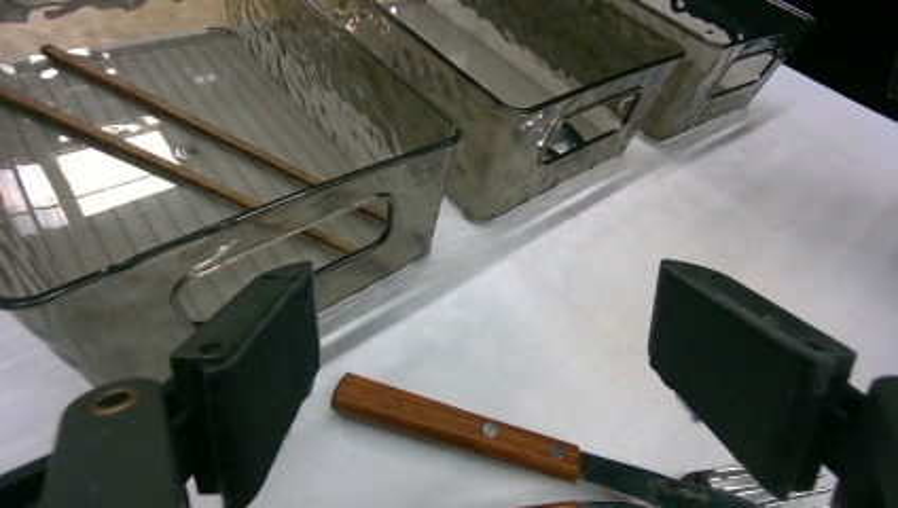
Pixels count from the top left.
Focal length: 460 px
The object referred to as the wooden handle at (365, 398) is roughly 0.097 metres long.
